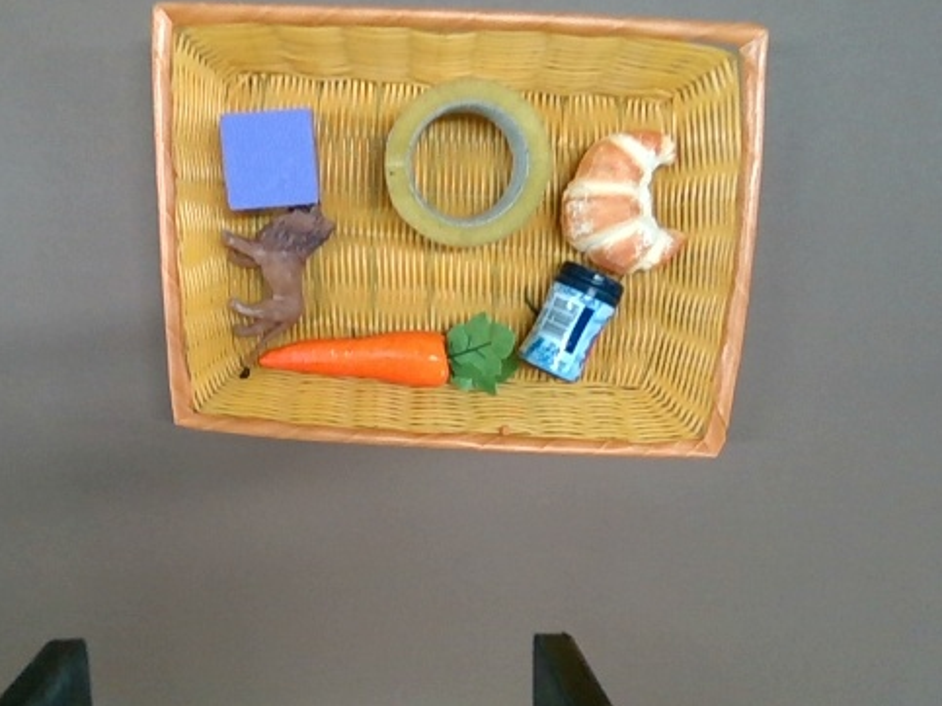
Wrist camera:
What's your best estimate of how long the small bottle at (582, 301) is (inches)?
Around 3.1 in, longest side.
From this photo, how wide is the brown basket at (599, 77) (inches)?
15.5 in or so.
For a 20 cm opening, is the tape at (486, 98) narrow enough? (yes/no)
yes
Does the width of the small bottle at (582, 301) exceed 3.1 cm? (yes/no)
yes
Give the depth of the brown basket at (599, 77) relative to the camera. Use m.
Approximately 0.516 m.
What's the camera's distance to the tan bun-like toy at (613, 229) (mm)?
515 mm from the camera.
